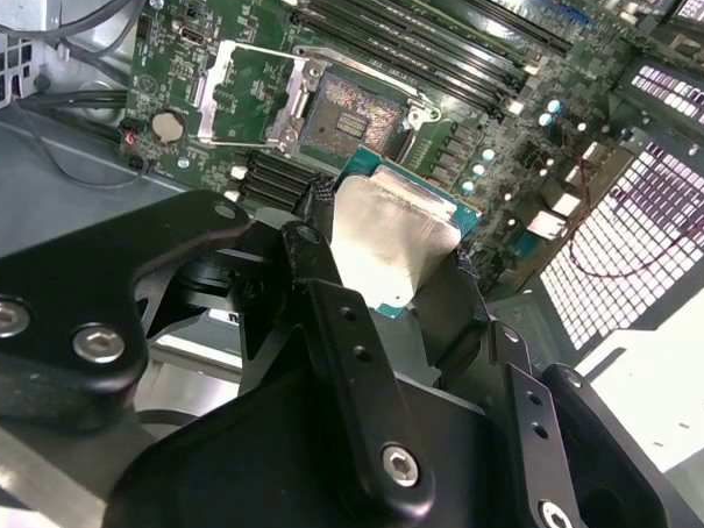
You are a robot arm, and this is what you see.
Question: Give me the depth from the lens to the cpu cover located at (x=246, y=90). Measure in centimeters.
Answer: 29.8cm

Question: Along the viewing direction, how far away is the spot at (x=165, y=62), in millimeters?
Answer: 290mm

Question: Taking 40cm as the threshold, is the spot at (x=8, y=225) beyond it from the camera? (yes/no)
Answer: no

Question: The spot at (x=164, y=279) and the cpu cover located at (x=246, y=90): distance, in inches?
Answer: 9.7in

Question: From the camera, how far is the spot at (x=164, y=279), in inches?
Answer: 3.3in

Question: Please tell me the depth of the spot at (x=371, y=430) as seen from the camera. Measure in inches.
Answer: 2.5in

